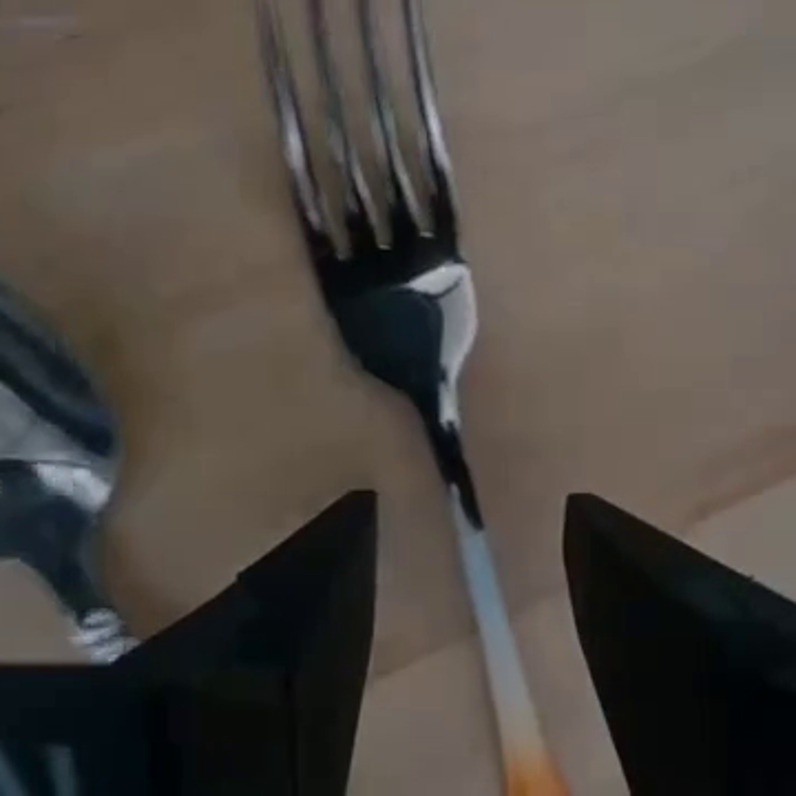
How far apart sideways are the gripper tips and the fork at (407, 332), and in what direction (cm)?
left by 1.1 centimetres

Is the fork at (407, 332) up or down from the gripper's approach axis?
up

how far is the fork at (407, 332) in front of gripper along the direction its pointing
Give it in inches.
about 0.3 inches

